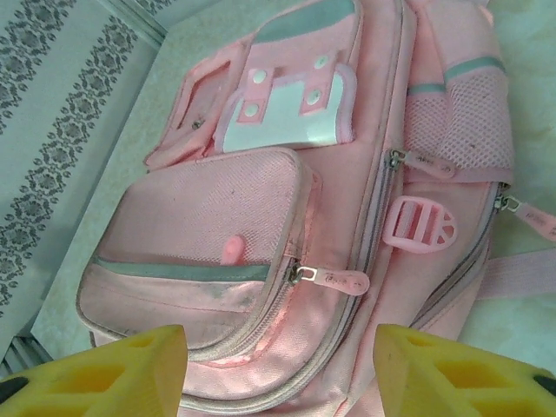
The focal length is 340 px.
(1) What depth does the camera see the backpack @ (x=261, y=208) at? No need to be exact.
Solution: 215mm.
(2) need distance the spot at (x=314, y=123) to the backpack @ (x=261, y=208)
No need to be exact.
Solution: 77mm.
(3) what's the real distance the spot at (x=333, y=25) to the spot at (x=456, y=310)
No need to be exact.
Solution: 237mm.
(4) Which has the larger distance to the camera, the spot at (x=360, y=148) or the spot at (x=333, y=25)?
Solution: The spot at (x=333, y=25).
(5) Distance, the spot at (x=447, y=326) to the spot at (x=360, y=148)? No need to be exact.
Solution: 122mm.
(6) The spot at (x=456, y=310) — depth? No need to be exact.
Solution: 204mm.
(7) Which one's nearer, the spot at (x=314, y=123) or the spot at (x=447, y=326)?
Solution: The spot at (x=447, y=326).
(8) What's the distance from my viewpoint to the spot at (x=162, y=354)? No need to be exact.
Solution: 75mm.
